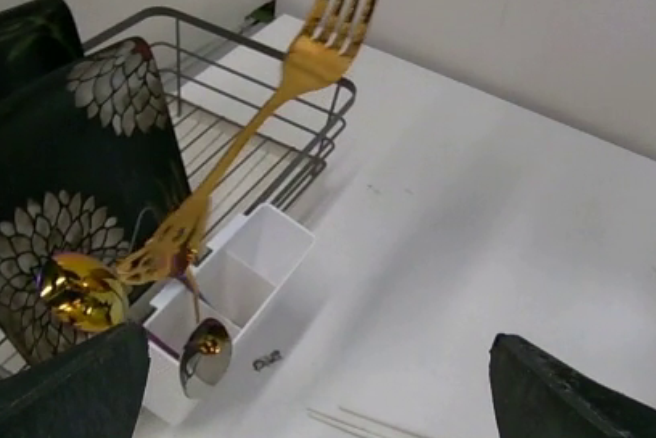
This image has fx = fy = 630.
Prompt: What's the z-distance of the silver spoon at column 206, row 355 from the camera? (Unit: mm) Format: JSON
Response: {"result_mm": 335}

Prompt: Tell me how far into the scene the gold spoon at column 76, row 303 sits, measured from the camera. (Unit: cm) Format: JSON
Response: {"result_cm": 32.0}

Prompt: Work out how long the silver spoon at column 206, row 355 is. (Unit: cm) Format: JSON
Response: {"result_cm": 4.2}

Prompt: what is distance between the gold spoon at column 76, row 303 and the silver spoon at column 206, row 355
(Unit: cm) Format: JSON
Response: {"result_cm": 7.1}

